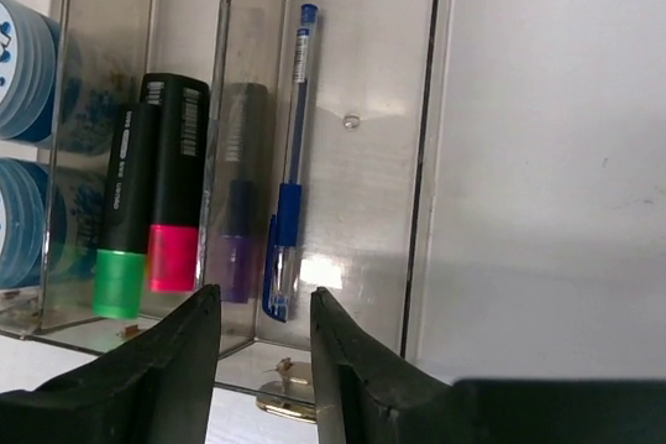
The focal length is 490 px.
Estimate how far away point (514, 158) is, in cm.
20.3
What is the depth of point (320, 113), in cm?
23.4
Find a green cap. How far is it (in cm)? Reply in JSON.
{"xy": [119, 268], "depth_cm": 23.0}
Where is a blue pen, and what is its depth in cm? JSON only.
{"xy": [284, 225], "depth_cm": 23.1}
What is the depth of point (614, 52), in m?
0.191
